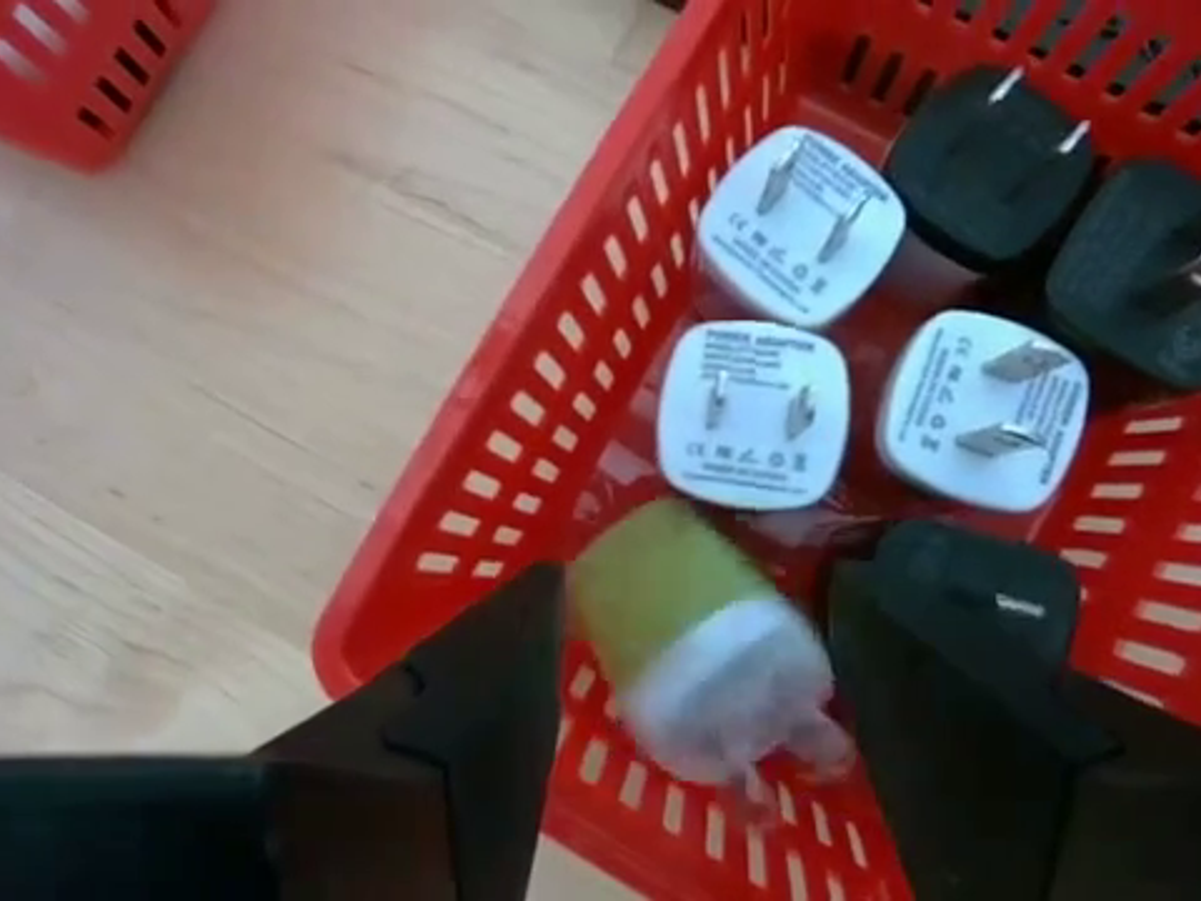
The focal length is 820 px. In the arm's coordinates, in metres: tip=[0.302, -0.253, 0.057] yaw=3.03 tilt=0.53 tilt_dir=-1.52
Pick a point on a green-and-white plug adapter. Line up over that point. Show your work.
Green-and-white plug adapter: pixel (696, 641)
Spot straight below the gripper: (700, 595)
Gap right in the image ≈ 0.000 m
Gap up in the image ≈ -0.006 m
Image right, in the arm's axes = (cos(yaw), sin(yaw)) = (cos(3.03), sin(3.03)) = (-0.994, 0.111)
Image up, in the arm's axes = (-sin(yaw), cos(yaw)) = (-0.111, -0.994)
Move = gap right × image right + gap up × image up = 0.000 × (-0.994, 0.111) + (-0.006) × (-0.111, -0.994) = (0.001, 0.006) m
Goal = tip + move = (0.302, -0.253) + (0.001, 0.006) = (0.303, -0.247) m
Distance to move = √(0.001² + 0.006²) = 0.006 m
Lined up already (within 0.02 m)? 0.006 < 0.02, so yes
